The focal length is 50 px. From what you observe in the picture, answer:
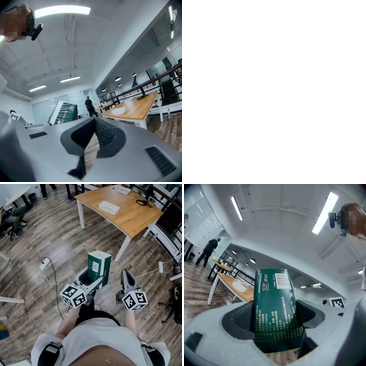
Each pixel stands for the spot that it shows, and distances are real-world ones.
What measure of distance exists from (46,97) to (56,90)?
99.7cm

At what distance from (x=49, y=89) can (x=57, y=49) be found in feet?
10.108

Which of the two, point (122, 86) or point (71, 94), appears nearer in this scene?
point (71, 94)

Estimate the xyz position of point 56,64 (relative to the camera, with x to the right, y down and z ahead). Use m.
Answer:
(-2.015, -1.535, 2.630)

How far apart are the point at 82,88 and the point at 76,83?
2.056 feet

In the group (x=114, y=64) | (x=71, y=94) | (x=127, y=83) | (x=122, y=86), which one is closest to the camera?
(x=114, y=64)

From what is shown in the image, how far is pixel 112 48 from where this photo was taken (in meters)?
1.720

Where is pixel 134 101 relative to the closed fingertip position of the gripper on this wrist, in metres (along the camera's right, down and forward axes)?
(0.898, 0.176, 0.791)

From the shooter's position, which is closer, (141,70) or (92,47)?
(92,47)

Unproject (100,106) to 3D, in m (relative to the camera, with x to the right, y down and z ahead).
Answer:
(0.457, 0.776, 2.543)

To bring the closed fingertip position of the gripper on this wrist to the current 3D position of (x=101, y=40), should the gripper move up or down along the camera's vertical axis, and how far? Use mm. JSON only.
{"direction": "up", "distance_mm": 2521}

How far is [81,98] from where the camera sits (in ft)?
13.139

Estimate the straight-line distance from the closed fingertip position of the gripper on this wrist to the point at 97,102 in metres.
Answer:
4.161

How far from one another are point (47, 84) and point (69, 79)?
2.322 metres

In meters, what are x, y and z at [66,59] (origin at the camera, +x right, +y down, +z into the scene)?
(-1.431, -1.746, 2.646)

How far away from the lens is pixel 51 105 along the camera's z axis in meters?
3.458

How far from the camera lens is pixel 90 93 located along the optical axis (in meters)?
4.482

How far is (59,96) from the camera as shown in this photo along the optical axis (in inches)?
146.84

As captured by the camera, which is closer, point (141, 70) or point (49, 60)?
point (49, 60)

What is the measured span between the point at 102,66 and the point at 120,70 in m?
3.649

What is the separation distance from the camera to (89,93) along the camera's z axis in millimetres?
4474

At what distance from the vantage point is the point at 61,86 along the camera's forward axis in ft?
13.084

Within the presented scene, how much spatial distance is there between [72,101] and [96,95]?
73.52 inches

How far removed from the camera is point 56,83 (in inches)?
155.57

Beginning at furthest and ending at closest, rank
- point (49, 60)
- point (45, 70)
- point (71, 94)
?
1. point (71, 94)
2. point (45, 70)
3. point (49, 60)

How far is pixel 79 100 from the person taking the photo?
3926 millimetres

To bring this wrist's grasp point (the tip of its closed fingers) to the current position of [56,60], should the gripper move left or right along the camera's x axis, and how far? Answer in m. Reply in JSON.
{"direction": "left", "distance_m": 1.889}
